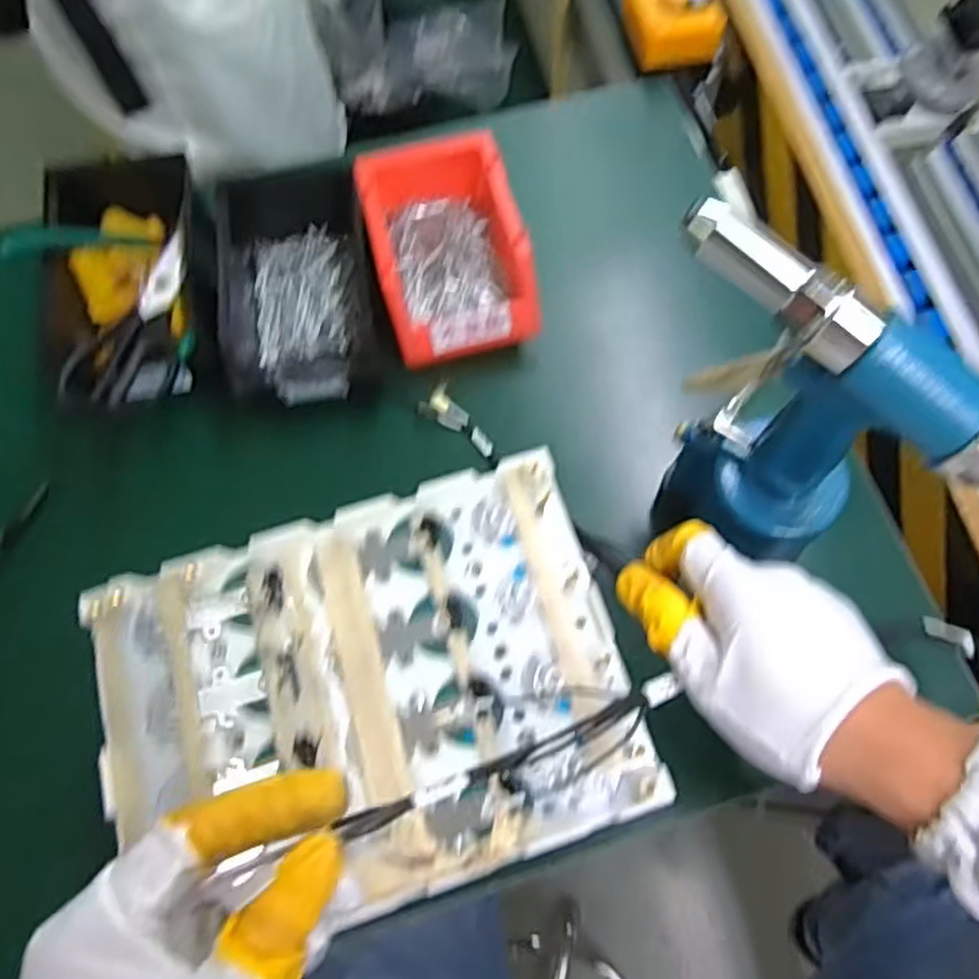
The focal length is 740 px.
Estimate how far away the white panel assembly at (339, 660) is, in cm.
34.5
